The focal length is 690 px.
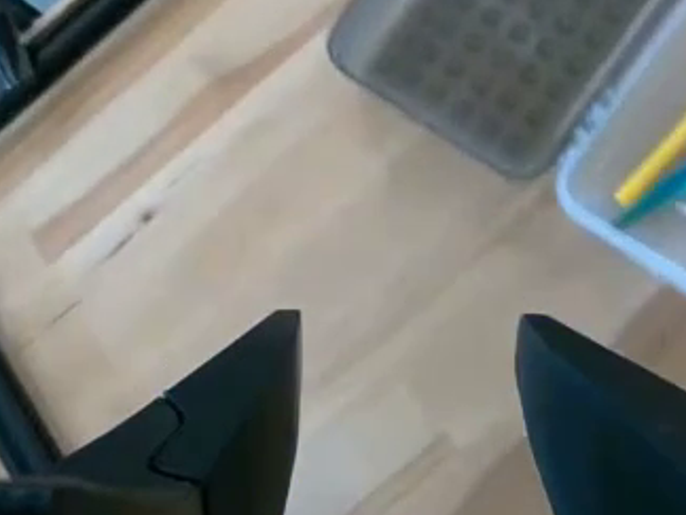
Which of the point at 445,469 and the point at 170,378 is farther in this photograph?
the point at 170,378

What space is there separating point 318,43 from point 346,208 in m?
0.099

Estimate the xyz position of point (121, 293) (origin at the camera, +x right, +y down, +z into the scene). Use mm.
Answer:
(-124, 20, 390)

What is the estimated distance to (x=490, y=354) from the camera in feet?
1.103

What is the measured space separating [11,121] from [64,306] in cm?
12.5

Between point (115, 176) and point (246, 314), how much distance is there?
0.386 feet

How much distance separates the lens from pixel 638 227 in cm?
32.8

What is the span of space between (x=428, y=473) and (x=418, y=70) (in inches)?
8.13

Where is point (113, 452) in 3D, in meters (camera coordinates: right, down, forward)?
(-0.021, 0.018, 0.065)

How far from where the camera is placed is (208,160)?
39.0 centimetres

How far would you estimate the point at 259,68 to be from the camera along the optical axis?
0.392 metres

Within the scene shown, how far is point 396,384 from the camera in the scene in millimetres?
345

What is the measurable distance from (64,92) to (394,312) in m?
0.247

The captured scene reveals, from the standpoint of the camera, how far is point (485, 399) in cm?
33.3

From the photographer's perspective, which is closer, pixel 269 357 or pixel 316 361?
pixel 269 357

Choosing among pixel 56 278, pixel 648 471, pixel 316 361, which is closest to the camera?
pixel 648 471

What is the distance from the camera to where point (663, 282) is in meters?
0.321

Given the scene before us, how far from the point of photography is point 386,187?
36.2 centimetres

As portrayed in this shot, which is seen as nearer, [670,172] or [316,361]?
[670,172]

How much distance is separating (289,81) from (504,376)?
19.8 centimetres

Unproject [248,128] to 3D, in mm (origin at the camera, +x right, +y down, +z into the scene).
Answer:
(-53, -73, 387)

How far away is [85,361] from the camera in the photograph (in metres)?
0.389

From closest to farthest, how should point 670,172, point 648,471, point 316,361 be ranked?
1. point 648,471
2. point 670,172
3. point 316,361
